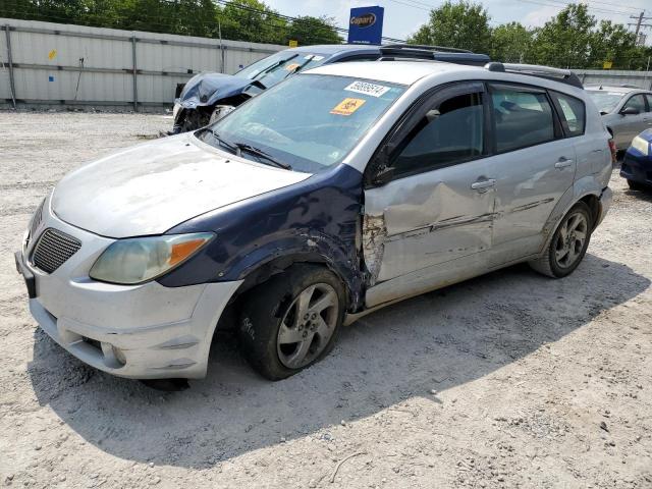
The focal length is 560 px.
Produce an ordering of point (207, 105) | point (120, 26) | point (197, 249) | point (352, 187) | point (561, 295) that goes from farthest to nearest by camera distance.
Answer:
point (120, 26) → point (207, 105) → point (561, 295) → point (352, 187) → point (197, 249)

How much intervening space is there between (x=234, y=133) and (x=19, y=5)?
40.9 m

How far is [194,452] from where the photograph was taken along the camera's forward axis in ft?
8.50

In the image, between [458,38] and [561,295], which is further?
[458,38]

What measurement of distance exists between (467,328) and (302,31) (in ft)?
167

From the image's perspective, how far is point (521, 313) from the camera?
4.37 meters

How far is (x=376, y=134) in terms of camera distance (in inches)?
131

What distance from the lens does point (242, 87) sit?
8.23 meters

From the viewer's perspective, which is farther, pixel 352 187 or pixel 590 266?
pixel 590 266

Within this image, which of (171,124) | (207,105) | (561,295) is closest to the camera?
(561,295)

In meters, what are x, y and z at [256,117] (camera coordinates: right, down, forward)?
(-0.50, -0.90, 3.97)

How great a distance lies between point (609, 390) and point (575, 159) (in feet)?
6.77

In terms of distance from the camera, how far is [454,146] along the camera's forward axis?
3762 millimetres

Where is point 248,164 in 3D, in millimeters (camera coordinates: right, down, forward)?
(-460, -472, 3293)

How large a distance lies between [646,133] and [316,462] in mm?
8467

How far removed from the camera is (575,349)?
3.86 meters

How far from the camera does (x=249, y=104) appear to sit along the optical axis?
4258 millimetres

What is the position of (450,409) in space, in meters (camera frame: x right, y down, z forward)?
(0.69, 0.91, 3.10)

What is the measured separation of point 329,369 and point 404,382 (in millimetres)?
454

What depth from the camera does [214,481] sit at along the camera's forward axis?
243cm

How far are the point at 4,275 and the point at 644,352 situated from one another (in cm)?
470

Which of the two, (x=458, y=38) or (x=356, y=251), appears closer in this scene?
(x=356, y=251)

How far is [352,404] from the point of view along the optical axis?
3043mm
